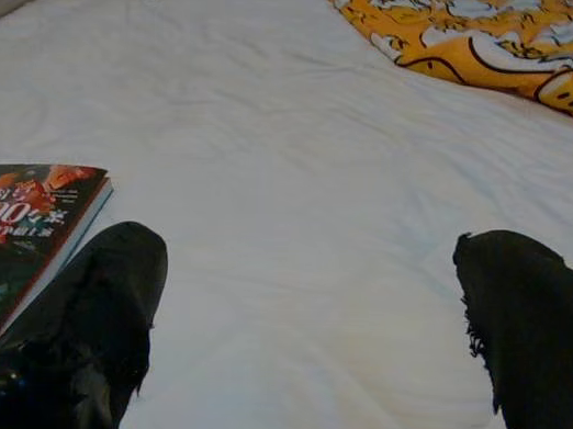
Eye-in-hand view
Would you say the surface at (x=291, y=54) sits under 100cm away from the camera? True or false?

True

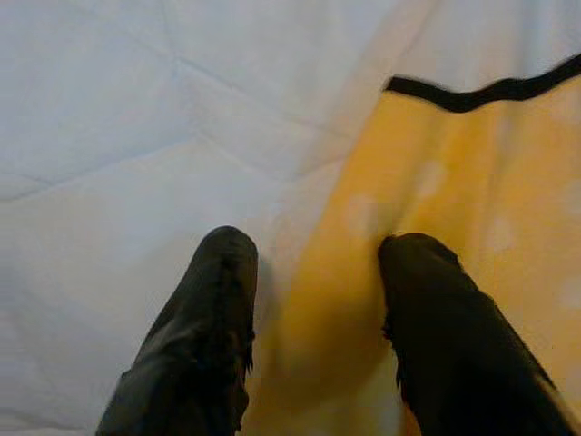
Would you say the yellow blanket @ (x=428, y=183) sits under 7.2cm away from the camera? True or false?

False

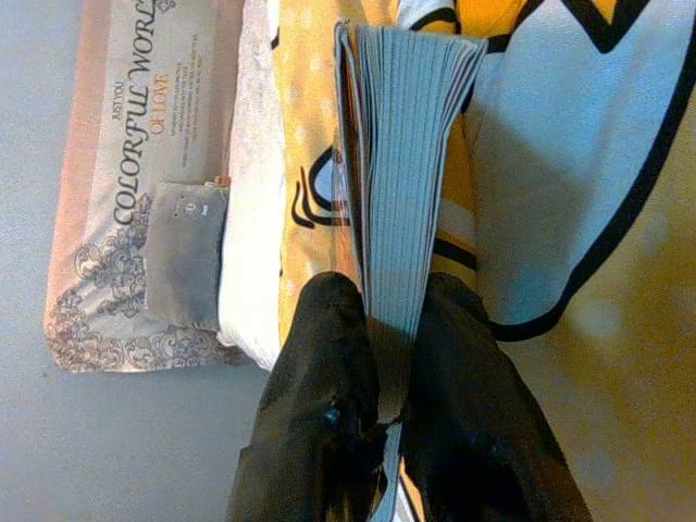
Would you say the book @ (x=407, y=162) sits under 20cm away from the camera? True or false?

True

